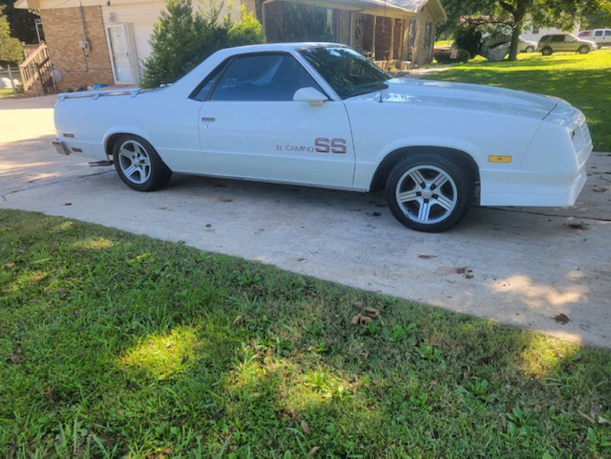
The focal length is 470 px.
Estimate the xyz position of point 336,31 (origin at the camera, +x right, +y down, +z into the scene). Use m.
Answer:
(1.36, -8.64, 20.72)

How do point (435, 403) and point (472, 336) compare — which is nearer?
point (435, 403)

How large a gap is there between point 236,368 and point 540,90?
1407cm

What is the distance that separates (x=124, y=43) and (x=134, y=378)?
1906 cm

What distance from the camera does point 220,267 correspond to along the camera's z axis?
3.68m

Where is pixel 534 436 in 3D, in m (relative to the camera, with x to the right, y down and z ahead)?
(1.00, 0.90, 2.07)

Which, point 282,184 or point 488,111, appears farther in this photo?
point 282,184

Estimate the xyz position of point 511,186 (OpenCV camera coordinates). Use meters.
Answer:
(1.68, -0.35, 3.86)

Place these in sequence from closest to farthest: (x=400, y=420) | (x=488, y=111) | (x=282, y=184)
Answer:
(x=400, y=420), (x=488, y=111), (x=282, y=184)

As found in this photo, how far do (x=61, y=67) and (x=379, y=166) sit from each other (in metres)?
20.3

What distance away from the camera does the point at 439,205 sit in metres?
4.27

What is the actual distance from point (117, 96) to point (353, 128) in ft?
10.0

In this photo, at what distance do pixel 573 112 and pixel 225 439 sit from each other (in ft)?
12.9

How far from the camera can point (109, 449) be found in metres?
2.12

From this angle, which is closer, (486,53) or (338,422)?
(338,422)

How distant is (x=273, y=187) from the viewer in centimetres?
597

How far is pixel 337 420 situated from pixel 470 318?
1180mm

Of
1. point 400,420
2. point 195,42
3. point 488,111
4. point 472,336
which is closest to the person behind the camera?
point 400,420

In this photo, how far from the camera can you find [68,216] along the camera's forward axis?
5000 millimetres

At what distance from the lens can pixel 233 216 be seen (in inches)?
196

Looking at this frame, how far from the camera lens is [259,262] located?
3.82 metres

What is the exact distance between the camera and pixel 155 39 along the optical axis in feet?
34.6

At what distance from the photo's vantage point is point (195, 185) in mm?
6199
